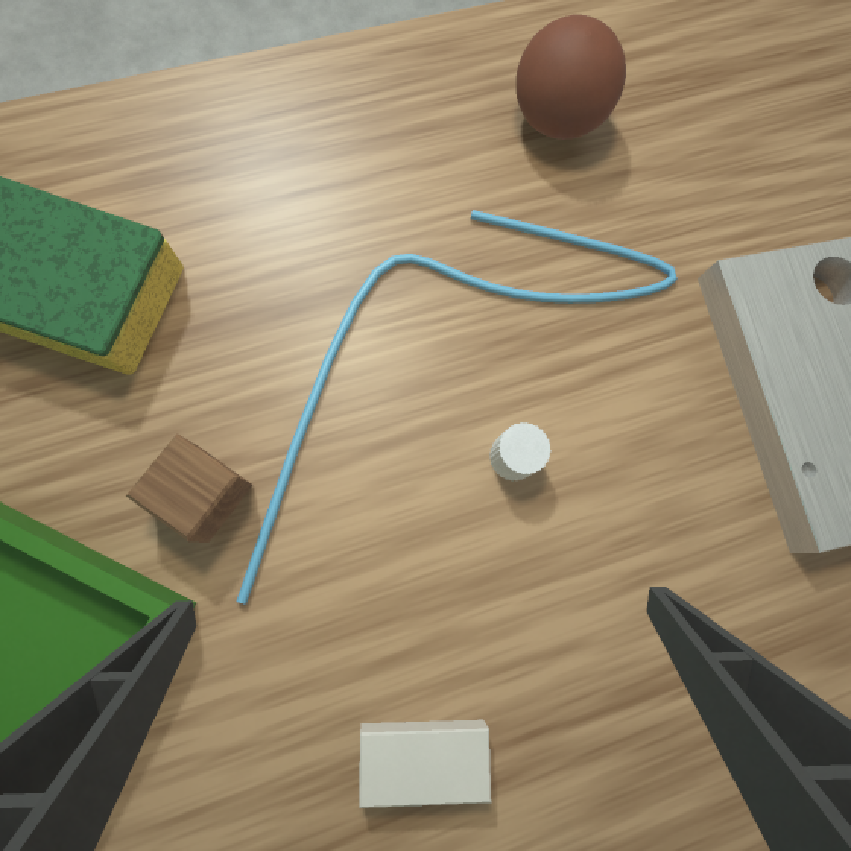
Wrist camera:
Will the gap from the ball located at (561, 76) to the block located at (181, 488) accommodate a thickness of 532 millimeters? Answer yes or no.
No.
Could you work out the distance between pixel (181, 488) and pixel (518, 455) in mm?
Approximately 152 millimeters.
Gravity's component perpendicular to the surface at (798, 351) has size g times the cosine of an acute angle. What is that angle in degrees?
Approximately 0 deg.
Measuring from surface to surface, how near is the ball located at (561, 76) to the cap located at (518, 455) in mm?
Approximately 165 millimeters.
